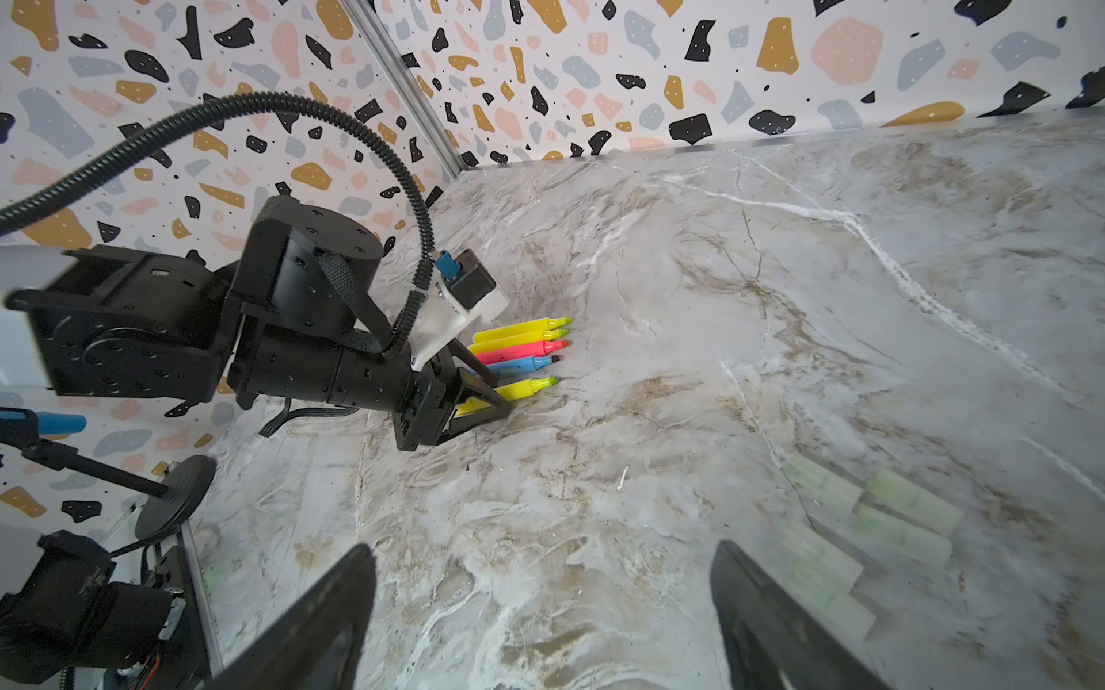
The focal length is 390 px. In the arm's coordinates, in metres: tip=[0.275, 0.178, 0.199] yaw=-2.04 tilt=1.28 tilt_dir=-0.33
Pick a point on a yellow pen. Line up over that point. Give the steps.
Yellow pen: pixel (543, 324)
Going straight down, the gripper lands at: (679, 664)
Error right in the picture ≈ -0.072 m
Error up in the picture ≈ 0.270 m
Picture right, in the arm's axes = (cos(yaw), sin(yaw)) = (cos(-2.04), sin(-2.04)) = (-0.452, -0.892)
Picture up, in the arm's axes = (-sin(yaw), cos(yaw)) = (0.892, -0.452)
Move = error right × picture right + error up × picture up = -0.072 × (-0.452, -0.892) + 0.270 × (0.892, -0.452) = (0.273, -0.058) m
New position = tip + move = (0.275, 0.178) + (0.273, -0.058) = (0.548, 0.120) m
Distance to move = √(0.273² + (-0.058)²) = 0.279 m
Lined up before moving (within 0.02 m)? 0.279 ≥ 0.02, so no
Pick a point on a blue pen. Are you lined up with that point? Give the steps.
Blue pen: pixel (527, 365)
Going straight down, the gripper lands at: (679, 664)
Error right in the picture ≈ -0.091 m
Error up in the picture ≈ 0.226 m
Picture right, in the arm's axes = (cos(yaw), sin(yaw)) = (cos(-2.04), sin(-2.04)) = (-0.452, -0.892)
Picture up, in the arm's axes = (-sin(yaw), cos(yaw)) = (0.892, -0.452)
Move = error right × picture right + error up × picture up = -0.091 × (-0.452, -0.892) + 0.226 × (0.892, -0.452) = (0.243, -0.021) m
New position = tip + move = (0.275, 0.178) + (0.243, -0.021) = (0.518, 0.157) m
Distance to move = √(0.243² + (-0.021)²) = 0.244 m
Lined up (within 0.02 m)? 0.244 ≥ 0.02, so no
